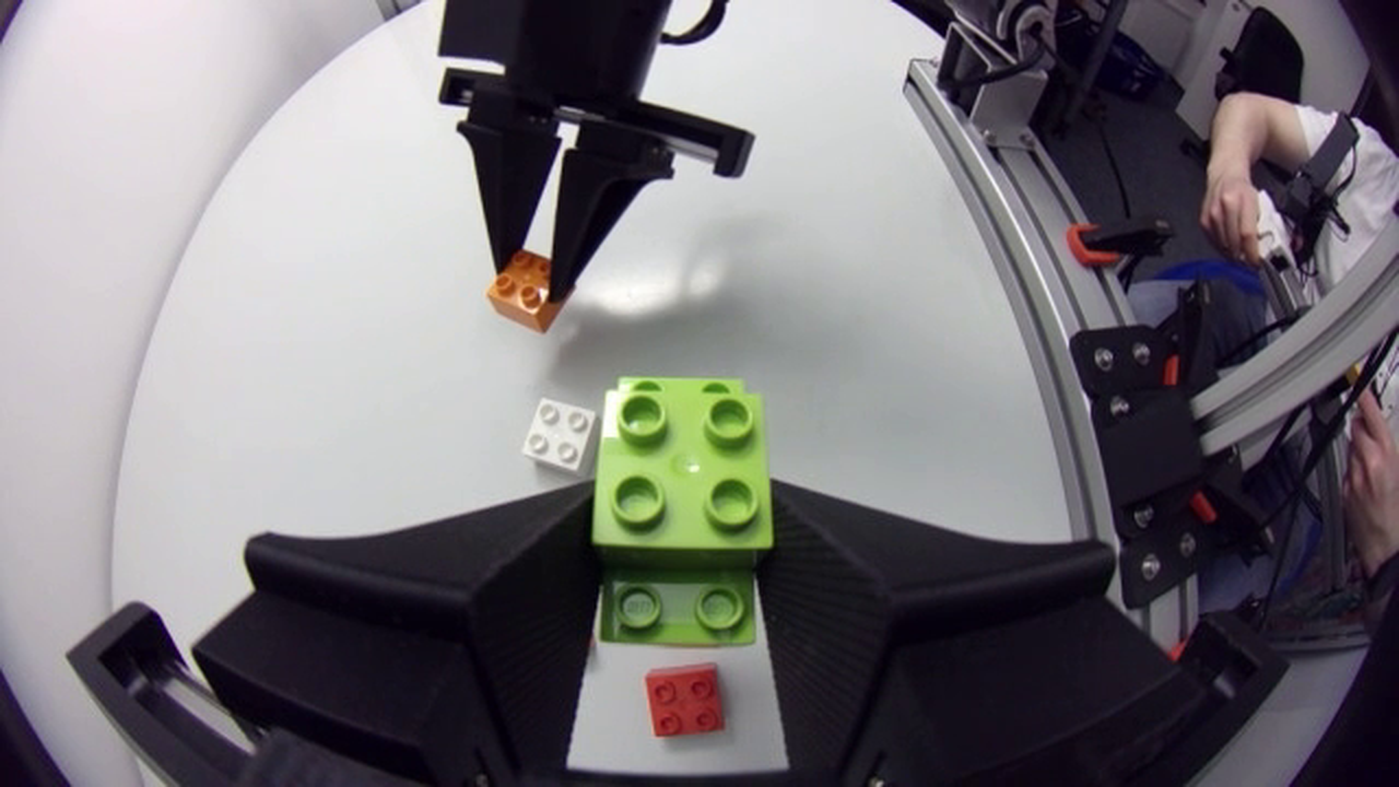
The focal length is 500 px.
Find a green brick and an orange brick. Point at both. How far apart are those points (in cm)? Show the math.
Green brick: at (683, 501), depth ≈ 8.6 cm
Orange brick: at (516, 294), depth ≈ 23.1 cm
Offset across the image ≈ 9.6 cm
Depth offset = 23.1 - 8.6 = 14.5 cm
Straight-line distance = sqrt(offset across the image^2 + depth offset^2) = sqrt(9.6^2 + 14.5^2) = 17.4 cm
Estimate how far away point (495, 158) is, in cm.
20.1
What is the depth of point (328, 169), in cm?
40.3
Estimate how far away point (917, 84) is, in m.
0.34
